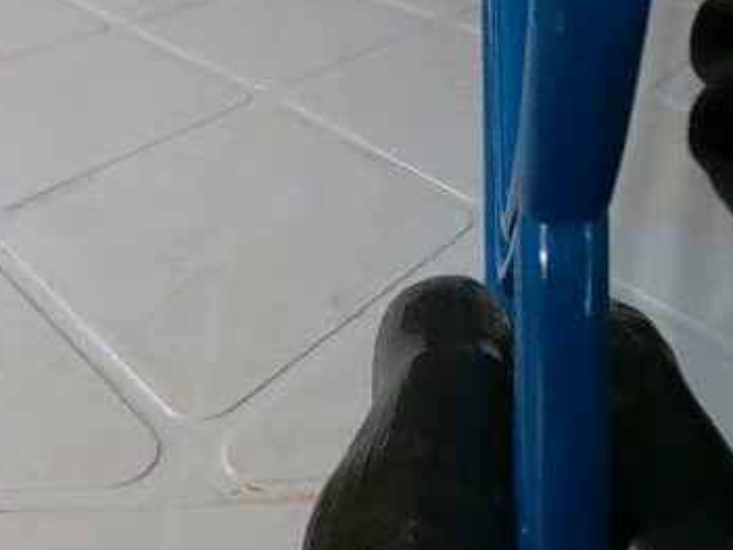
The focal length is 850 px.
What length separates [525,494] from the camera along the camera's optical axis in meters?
0.059

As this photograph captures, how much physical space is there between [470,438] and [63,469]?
0.414 ft

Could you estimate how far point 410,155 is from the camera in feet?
0.913

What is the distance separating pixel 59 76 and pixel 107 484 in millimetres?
220

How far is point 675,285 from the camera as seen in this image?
215 mm

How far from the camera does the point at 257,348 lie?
0.199 meters

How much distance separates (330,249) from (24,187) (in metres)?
0.099

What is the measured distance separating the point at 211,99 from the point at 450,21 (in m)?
0.130

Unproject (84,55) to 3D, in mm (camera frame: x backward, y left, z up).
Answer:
(-356, 114, 89)

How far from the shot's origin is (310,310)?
0.688 feet

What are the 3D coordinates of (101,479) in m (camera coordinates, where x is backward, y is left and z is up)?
(-0.166, 0.050, -0.039)

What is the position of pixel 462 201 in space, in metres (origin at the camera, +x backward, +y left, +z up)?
(-0.253, -0.029, 0.022)

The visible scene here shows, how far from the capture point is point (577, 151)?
2.17 inches

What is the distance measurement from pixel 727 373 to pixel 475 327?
5.19 inches

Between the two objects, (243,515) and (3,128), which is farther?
(3,128)

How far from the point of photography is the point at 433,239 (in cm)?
23.6

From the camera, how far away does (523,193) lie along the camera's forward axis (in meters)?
0.058

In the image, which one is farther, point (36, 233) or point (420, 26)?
point (420, 26)

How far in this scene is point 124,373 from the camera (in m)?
0.192

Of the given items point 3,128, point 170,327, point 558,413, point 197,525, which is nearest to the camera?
point 558,413

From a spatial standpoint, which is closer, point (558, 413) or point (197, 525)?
point (558, 413)

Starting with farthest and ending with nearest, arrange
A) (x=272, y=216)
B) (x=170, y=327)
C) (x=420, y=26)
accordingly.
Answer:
1. (x=420, y=26)
2. (x=272, y=216)
3. (x=170, y=327)

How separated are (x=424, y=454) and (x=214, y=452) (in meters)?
0.116
